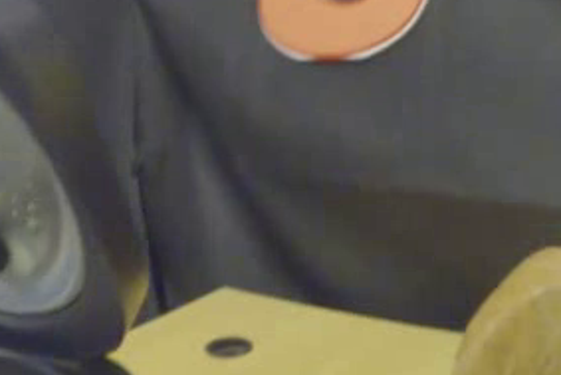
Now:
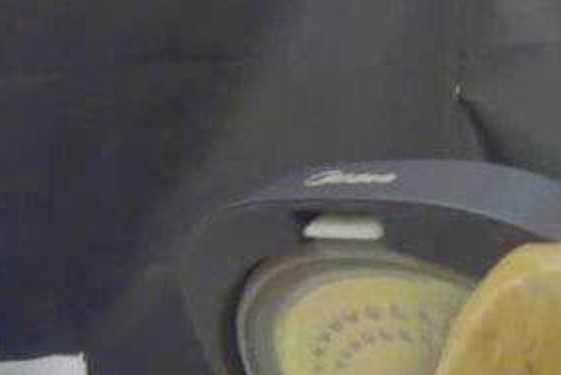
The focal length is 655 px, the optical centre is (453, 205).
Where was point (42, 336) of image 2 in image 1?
out of view
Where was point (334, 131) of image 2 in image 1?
hidden
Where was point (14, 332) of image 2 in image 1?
out of view
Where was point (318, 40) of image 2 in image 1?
out of view
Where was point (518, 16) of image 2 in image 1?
out of view
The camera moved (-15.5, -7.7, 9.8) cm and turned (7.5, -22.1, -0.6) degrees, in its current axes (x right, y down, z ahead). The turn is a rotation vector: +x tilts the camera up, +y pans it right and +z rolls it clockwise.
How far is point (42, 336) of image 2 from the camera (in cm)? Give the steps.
Same point in image 1: out of view, so can't triangulate
Depth by eye ≈ 96.5 cm
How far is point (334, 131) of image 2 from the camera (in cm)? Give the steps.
Same point in image 1: hidden, so can't triangulate
Depth by eye ≈ 107.7 cm
